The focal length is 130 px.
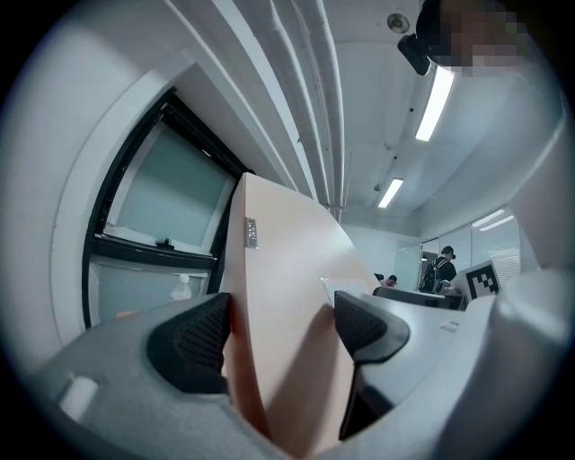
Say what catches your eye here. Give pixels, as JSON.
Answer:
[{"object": "folder", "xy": [288, 296]}]

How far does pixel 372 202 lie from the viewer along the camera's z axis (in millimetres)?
3872

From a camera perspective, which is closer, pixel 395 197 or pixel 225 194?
pixel 225 194

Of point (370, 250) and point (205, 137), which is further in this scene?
point (370, 250)

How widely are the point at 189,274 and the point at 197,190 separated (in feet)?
2.104

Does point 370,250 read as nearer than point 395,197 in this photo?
No

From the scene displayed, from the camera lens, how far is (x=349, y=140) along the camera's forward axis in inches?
81.87

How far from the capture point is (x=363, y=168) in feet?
8.673

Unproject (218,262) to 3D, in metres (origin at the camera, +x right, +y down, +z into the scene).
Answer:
(-0.572, 0.286, 1.041)

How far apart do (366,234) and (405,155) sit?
268.8 cm

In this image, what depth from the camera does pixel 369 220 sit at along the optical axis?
13.579ft

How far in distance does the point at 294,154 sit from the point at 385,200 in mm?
2789

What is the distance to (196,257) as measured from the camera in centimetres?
87.7

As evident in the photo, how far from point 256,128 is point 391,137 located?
2.317m

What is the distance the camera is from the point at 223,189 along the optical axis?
3.516ft

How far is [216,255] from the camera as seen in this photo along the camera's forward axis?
1049 mm

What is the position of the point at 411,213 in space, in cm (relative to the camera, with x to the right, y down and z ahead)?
(419.0, -51.5, 364.9)

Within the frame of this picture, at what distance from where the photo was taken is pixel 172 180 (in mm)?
679
